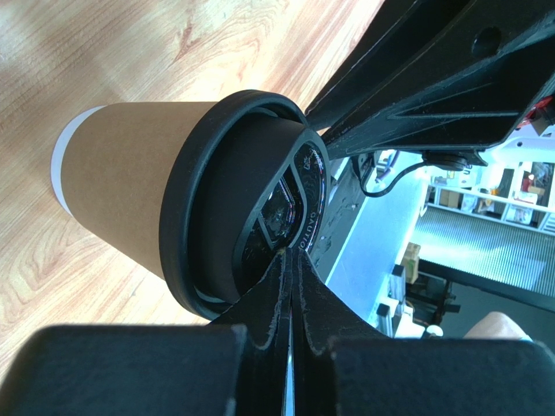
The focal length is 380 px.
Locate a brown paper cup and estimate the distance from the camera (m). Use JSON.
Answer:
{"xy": [126, 173], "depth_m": 0.128}

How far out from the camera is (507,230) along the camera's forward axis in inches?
159.12

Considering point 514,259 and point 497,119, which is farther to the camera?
point 514,259

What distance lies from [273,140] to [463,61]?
65mm

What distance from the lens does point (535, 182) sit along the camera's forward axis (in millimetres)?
3972

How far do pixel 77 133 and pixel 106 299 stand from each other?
0.097m

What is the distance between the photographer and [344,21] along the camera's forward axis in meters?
0.375

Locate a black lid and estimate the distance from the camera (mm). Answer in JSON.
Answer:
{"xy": [239, 200], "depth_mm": 113}

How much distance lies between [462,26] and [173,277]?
0.118m

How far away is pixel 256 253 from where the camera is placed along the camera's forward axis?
127 millimetres

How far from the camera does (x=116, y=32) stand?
17.7 cm

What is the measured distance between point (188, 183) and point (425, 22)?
4.09 inches

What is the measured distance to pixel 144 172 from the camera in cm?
12.3

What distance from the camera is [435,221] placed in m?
4.328

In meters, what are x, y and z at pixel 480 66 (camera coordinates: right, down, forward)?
(0.064, -0.045, 0.115)

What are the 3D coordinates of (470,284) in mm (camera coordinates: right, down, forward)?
(2086, 826, 3935)

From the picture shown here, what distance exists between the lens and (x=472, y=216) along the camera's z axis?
4.193 m

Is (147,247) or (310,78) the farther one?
(310,78)

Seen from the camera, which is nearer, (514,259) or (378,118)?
(378,118)
